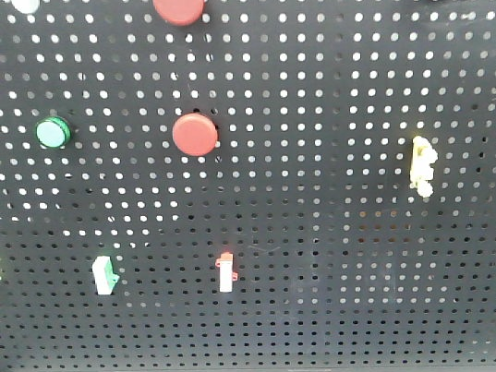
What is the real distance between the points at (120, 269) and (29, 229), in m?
0.097
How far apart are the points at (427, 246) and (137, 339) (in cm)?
34.9
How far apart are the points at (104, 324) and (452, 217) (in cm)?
40.5
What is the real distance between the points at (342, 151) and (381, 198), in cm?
6.4
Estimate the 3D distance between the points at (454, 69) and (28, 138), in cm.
39.1
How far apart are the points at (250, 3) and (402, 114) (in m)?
0.164
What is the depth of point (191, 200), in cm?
45.0
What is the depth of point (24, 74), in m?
0.392
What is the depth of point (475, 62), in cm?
40.2
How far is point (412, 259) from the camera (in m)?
0.486
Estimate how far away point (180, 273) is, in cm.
49.0
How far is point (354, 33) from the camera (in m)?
0.386
